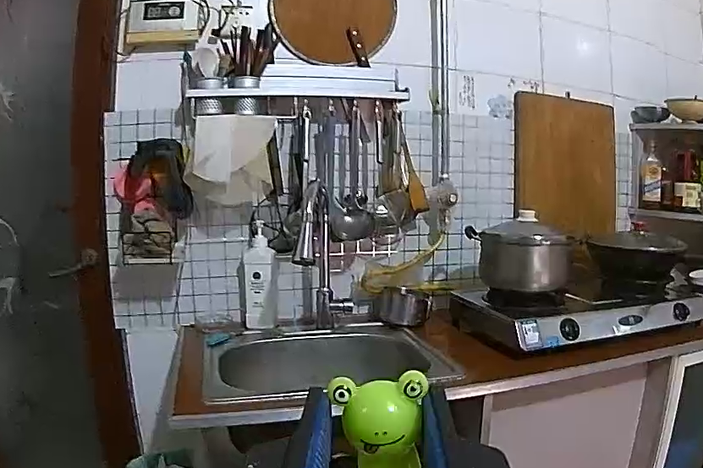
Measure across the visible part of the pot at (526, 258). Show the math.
Physical size ≈ 24.4 cm
Edge pixels: (478, 269), (571, 240)
Size in pixels = sqrt((571 - 478)^2 + (269 - 240)^2) = 97 px
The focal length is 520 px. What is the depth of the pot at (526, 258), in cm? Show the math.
Distance = focal length * physical size / size in pixels = 520 * 24.4 / 97 = 130.8 cm
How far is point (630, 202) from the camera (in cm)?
175.8
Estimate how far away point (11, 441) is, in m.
1.279
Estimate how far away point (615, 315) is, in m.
1.185
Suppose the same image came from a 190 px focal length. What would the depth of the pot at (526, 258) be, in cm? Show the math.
Distance = focal length * physical size / size in pixels = 190 * 24.4 / 97 = 47.8 cm
